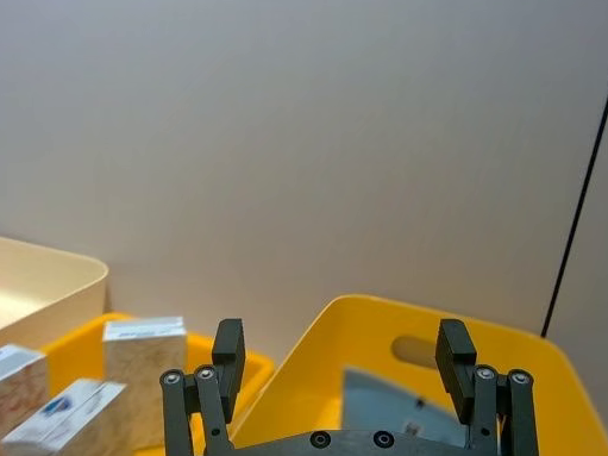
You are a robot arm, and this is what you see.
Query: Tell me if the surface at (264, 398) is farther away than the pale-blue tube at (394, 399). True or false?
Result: true
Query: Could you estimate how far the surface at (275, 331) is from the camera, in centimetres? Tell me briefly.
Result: The estimated depth of the surface at (275, 331) from the camera is 49.5 cm.
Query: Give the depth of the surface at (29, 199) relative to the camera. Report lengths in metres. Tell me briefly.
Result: Looking through the camera, the surface at (29, 199) is about 0.569 m away.
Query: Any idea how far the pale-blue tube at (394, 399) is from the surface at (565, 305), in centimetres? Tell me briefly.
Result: The Euclidean distance from the pale-blue tube at (394, 399) to the surface at (565, 305) measures 27.2 cm.
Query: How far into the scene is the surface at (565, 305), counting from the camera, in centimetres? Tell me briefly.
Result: The surface at (565, 305) sits 39.3 cm from the camera.
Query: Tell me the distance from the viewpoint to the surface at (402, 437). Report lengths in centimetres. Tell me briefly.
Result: From the viewpoint of this photo, the surface at (402, 437) is 11.6 cm away.
